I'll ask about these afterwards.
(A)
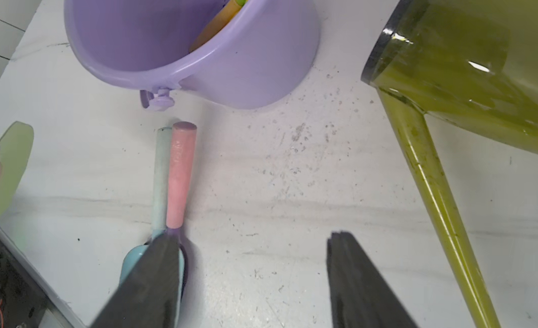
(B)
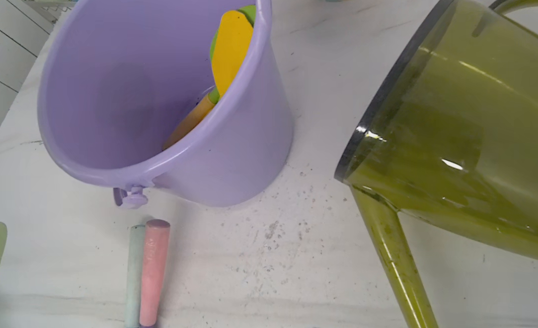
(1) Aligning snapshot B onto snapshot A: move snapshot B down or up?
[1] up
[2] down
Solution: 1
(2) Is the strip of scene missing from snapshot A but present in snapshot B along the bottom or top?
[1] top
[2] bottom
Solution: 1
